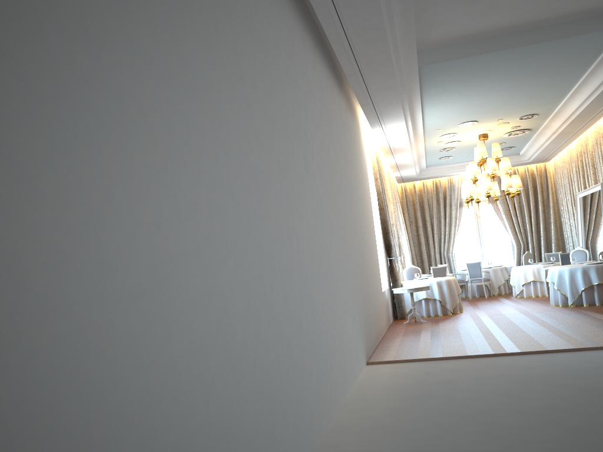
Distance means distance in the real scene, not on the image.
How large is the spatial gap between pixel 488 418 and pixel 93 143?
12.8ft

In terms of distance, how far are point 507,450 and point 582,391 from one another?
1.69 m

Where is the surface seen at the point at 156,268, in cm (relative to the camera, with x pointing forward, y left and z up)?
(212, 59, -17)

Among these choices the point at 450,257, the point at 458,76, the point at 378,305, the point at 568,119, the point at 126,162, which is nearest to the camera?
the point at 126,162

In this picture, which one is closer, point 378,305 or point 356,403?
point 356,403

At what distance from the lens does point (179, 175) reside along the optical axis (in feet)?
7.96

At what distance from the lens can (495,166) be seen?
1252 centimetres

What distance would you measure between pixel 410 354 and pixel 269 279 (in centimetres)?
464

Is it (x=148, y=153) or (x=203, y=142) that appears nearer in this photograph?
(x=148, y=153)

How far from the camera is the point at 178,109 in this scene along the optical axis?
250 centimetres

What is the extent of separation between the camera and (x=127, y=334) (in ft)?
6.13

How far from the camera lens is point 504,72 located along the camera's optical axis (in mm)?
8850

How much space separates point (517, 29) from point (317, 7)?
384 cm

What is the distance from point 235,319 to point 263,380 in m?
0.54

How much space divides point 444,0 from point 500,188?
12078mm

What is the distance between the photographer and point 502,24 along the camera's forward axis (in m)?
7.51

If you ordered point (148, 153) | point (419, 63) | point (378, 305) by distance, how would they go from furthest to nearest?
point (378, 305)
point (419, 63)
point (148, 153)

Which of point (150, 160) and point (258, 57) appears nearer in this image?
point (150, 160)

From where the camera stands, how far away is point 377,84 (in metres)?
7.97

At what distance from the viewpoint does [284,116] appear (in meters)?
4.52

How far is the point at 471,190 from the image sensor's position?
1273 cm

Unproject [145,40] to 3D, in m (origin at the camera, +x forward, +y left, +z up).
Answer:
(2.28, 0.68, 0.81)

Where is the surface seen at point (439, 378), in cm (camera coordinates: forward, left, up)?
(599, -158, -175)
